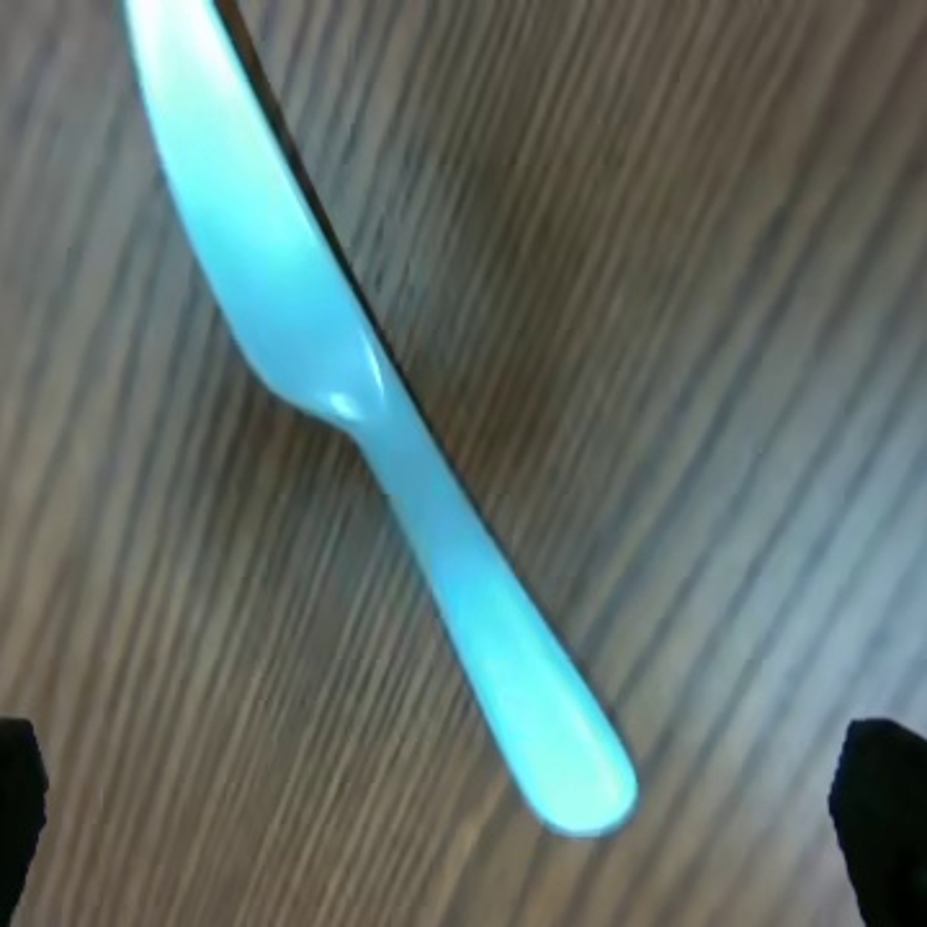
The left/right displacement of the light-blue plastic knife @ column 446, row 554 relative to the tool tip is 0.4 cm right.
Relative to the camera, the light-blue plastic knife @ column 446, row 554 sits at a depth of 16.0 cm.
